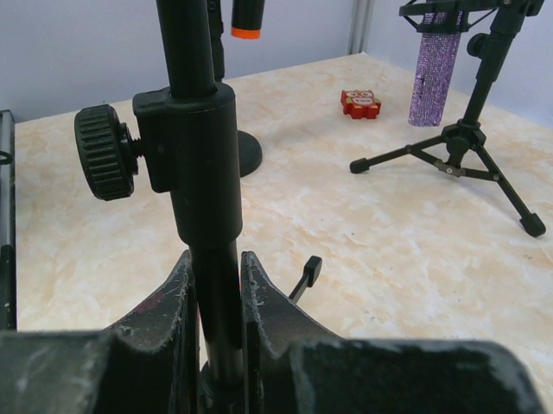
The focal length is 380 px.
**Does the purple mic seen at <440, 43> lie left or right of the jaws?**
right

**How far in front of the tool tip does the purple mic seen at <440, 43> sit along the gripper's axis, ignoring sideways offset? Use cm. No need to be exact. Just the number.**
31

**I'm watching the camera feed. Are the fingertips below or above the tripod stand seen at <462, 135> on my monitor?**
below

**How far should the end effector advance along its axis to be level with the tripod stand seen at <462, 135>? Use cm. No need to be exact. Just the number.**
24

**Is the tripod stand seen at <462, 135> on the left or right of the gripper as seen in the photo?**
right

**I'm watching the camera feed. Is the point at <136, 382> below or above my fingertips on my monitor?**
below

